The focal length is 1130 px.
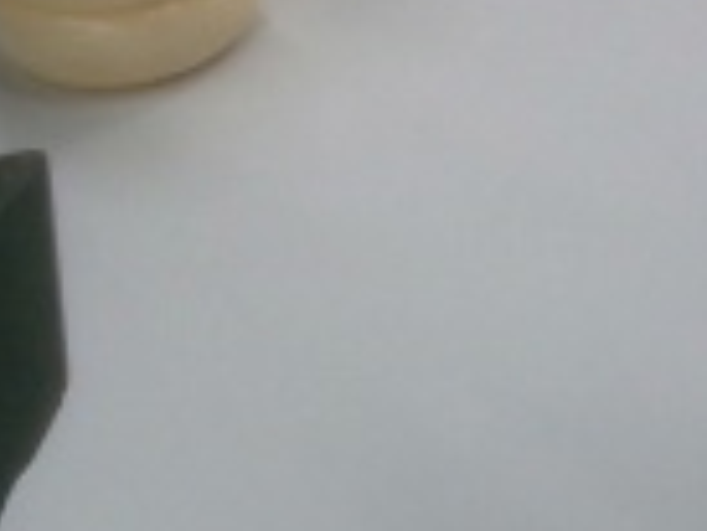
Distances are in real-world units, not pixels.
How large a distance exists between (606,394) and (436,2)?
0.20m

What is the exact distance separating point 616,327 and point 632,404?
0.087 feet

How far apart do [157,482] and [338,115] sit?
0.15 metres

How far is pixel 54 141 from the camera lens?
0.37 meters

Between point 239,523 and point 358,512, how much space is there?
0.03 m

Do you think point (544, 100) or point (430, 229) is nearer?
point (430, 229)

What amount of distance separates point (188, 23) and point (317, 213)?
92 mm

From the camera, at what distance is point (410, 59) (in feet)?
1.32

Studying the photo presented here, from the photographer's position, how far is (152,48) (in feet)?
1.25

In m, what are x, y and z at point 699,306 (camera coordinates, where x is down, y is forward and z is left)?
(0.011, 0.306, -0.094)

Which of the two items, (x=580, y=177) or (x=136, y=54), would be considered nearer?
(x=580, y=177)

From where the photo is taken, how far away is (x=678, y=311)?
0.31 m

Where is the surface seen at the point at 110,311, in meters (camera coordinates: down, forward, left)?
(0.012, 0.316, 0.067)

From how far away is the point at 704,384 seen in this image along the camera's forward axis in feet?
0.94

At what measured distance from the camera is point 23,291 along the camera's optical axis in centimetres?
9.3

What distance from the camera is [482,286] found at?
1.041ft

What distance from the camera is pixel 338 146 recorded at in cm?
36.7

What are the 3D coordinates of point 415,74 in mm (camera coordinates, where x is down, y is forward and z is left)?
(-68, 395, -22)

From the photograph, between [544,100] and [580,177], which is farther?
[544,100]

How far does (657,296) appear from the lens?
31.1 cm

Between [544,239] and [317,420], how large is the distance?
9.1 cm
